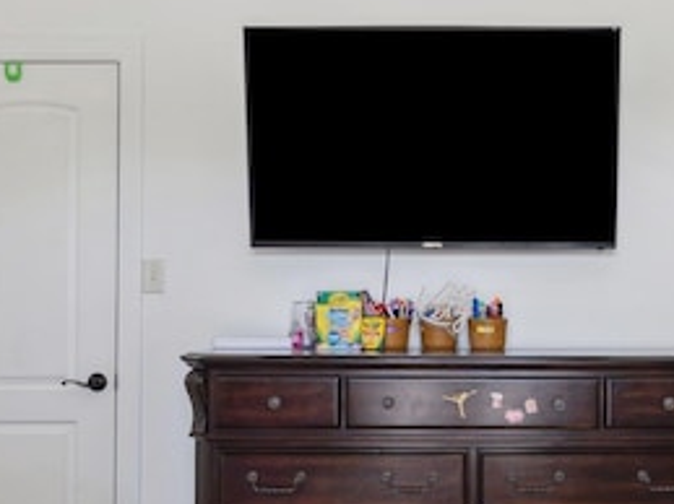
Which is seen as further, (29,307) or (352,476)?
(29,307)

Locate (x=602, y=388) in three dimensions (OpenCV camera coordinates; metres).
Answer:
(0.75, 0.39, 2.15)

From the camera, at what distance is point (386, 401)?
2250 millimetres

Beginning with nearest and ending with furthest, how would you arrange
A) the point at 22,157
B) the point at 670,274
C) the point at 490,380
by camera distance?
the point at 490,380
the point at 670,274
the point at 22,157

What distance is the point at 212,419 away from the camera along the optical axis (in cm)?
232

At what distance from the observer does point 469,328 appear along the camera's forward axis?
2.61 m

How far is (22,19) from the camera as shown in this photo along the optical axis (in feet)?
10.6

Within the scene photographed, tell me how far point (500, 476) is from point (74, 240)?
1792 millimetres

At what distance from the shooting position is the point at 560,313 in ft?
9.08

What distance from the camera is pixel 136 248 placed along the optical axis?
305 centimetres

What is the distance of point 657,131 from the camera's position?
276cm

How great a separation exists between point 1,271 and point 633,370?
2263mm

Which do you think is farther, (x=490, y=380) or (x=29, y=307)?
(x=29, y=307)

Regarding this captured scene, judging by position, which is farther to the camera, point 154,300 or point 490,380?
point 154,300

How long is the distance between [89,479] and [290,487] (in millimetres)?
1078

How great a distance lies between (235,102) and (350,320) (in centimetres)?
94

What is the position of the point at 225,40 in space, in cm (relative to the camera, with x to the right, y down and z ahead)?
(-37, -74, 306)

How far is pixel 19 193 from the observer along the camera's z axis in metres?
3.18

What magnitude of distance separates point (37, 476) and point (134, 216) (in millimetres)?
999

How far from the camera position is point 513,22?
2.88 metres

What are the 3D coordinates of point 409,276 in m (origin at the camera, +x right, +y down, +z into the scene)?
(0.27, 0.09, 2.86)

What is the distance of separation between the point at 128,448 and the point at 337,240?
1.07 m

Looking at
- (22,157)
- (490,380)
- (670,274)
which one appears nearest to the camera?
(490,380)
